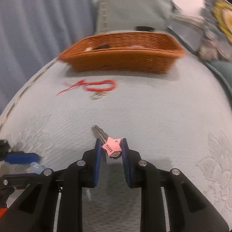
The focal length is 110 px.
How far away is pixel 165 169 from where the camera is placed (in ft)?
0.344

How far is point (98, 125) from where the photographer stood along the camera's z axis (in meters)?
0.152

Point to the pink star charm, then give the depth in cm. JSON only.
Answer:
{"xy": [112, 146], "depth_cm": 11.8}

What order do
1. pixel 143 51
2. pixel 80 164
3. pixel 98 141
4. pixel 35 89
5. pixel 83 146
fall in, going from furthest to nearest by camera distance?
pixel 35 89, pixel 143 51, pixel 83 146, pixel 98 141, pixel 80 164

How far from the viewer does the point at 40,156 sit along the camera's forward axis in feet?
0.434

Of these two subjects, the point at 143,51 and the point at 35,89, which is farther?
the point at 35,89

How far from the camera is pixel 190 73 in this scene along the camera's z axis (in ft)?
0.726

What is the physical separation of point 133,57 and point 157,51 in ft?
0.157

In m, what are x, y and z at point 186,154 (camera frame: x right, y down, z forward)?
(0.088, 0.048, 0.110)

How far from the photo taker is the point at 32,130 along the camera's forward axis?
6.51 inches

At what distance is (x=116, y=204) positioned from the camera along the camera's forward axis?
8.9 cm

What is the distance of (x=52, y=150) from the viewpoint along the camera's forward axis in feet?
0.447

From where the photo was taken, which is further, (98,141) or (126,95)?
(126,95)

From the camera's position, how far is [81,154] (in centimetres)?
12.9

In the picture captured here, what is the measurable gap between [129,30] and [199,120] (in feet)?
3.428

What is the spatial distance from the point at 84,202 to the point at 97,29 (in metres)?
1.307

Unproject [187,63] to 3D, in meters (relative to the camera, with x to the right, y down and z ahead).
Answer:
(0.221, -0.158, 0.256)

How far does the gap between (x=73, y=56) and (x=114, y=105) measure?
141 millimetres
